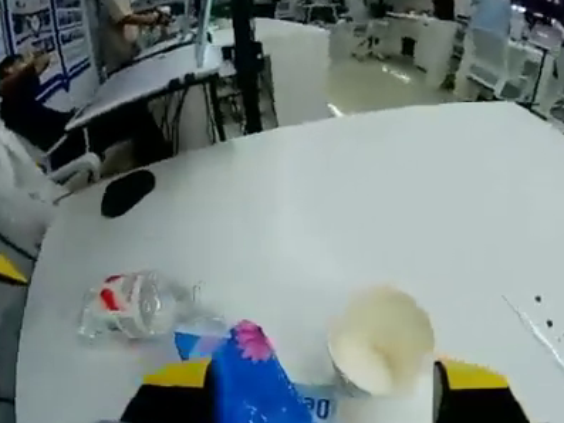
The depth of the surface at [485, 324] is 222 millimetres.
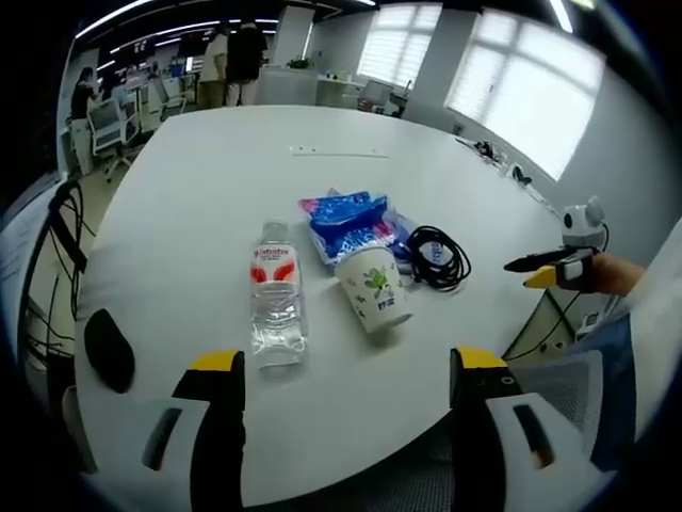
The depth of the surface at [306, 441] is 150 millimetres.
